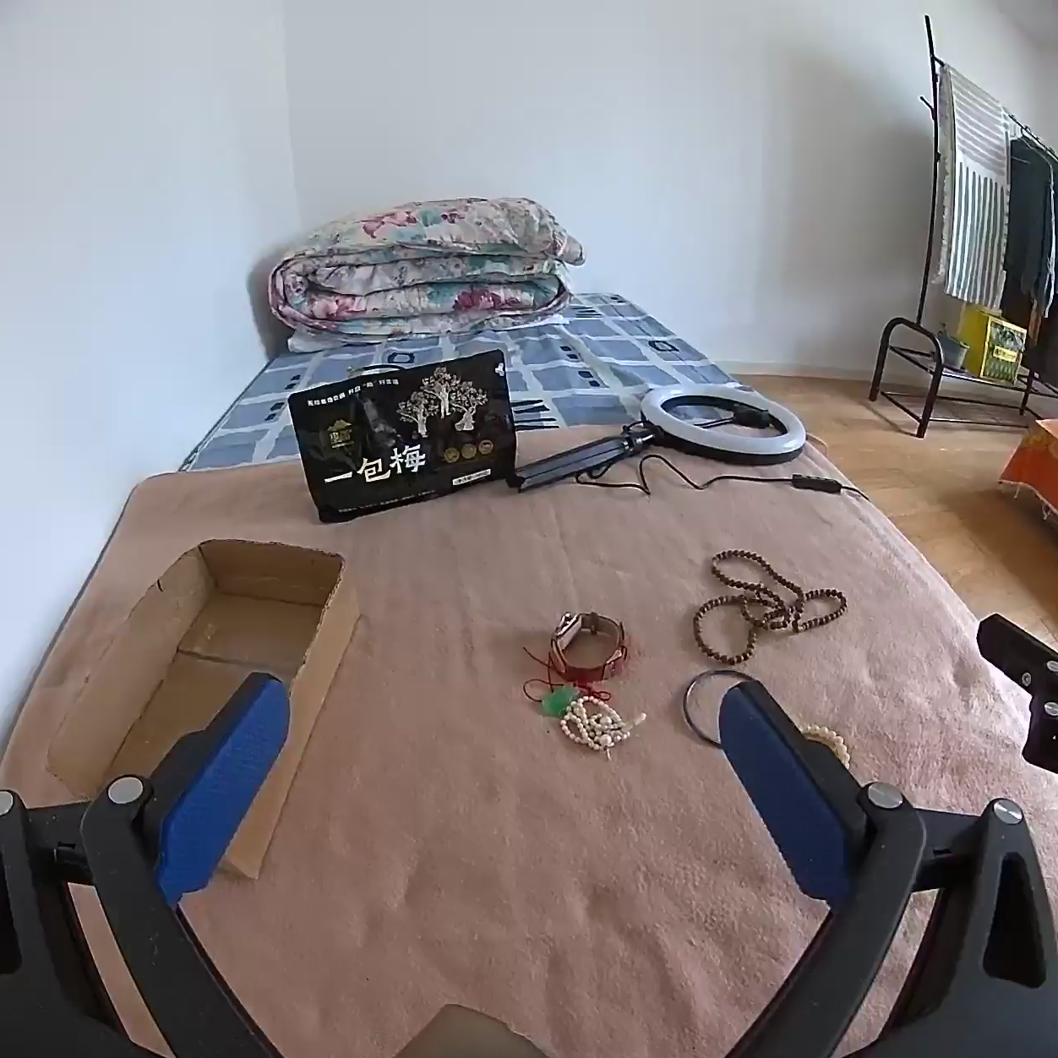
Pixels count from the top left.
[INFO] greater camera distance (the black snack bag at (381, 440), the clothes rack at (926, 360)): The clothes rack
